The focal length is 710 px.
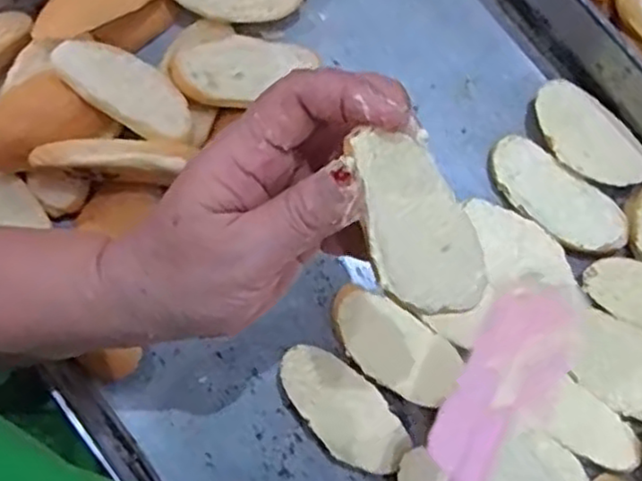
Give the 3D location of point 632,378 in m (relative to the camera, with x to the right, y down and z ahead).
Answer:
(0.178, 0.079, 0.407)

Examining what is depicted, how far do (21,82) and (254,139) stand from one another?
8.57 inches

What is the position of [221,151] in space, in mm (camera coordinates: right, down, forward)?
(-36, -32, 254)

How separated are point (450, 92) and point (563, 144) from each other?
0.078 m

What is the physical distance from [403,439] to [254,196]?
201 millimetres

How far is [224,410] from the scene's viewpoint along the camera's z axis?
41.3 centimetres

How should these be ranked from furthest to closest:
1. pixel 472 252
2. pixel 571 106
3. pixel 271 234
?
1. pixel 571 106
2. pixel 472 252
3. pixel 271 234

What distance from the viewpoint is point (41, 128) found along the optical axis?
0.391 m

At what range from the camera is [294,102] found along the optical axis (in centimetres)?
24.9

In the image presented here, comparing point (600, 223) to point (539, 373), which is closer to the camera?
point (539, 373)

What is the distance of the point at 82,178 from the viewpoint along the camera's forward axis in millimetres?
413

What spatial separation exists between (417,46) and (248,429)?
26.3cm

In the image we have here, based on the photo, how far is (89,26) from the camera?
0.410 metres

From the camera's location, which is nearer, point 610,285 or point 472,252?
point 472,252

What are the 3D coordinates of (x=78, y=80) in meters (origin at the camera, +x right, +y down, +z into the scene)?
(-0.137, -0.091, 0.397)

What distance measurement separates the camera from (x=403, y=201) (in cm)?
26.1

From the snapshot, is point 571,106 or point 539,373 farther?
point 571,106

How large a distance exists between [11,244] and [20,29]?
19.0cm

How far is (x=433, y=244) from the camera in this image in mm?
272

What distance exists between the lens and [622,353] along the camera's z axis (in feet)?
1.330

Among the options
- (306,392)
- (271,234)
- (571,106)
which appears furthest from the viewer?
(571,106)

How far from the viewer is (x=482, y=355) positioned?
0.974 ft

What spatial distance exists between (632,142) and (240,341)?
0.868 feet
